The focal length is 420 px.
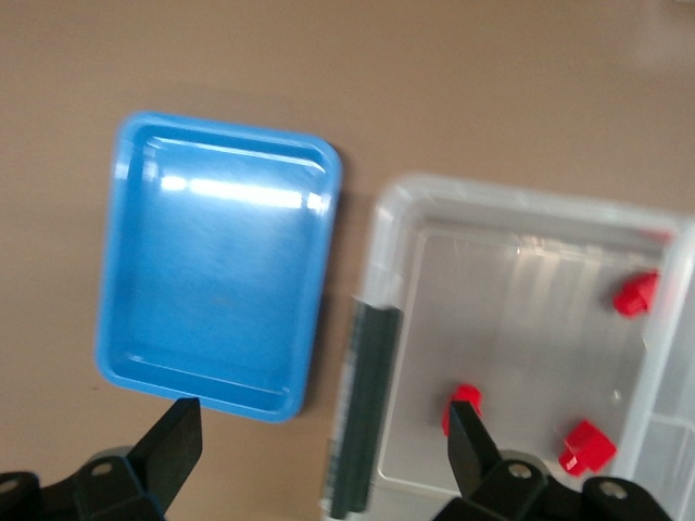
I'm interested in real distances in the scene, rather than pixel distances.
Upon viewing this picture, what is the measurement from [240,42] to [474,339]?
43.4 centimetres

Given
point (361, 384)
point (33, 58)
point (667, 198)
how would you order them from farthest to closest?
point (33, 58)
point (667, 198)
point (361, 384)

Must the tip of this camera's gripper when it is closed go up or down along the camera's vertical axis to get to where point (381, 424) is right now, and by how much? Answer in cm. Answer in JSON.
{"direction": "down", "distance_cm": 6.5}

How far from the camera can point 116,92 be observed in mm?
505

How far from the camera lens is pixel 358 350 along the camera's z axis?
0.32 metres

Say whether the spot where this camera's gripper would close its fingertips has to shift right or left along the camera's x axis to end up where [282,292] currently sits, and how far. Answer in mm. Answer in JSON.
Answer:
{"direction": "left", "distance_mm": 71}

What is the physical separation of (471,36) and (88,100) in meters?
0.46

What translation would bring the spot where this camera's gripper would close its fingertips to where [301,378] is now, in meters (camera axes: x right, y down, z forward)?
(-0.046, 0.068, 0.318)

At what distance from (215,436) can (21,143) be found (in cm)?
44.5

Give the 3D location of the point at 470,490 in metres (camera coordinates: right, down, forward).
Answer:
(0.034, 0.063, 0.117)

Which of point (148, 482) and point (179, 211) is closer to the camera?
point (148, 482)

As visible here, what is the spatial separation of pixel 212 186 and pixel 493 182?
1.067 ft

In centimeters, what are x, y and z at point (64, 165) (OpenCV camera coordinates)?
(-35.9, -12.5, 52.2)

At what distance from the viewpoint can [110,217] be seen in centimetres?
52.1

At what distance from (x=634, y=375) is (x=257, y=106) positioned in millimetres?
524

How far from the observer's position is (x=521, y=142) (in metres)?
0.46

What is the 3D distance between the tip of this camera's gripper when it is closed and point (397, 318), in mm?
165

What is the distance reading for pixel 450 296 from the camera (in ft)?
1.58

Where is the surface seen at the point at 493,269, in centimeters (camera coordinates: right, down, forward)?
(16.0, 0.5, 47.1)

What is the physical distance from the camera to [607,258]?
45.3 cm

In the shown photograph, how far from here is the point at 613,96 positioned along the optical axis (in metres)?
0.44

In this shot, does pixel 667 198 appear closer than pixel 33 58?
Yes

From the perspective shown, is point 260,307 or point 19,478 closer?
point 19,478

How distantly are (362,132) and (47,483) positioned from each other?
628mm

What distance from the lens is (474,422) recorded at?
0.13 metres

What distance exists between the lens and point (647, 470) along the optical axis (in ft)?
1.47

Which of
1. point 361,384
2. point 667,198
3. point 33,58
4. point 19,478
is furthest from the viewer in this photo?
point 33,58
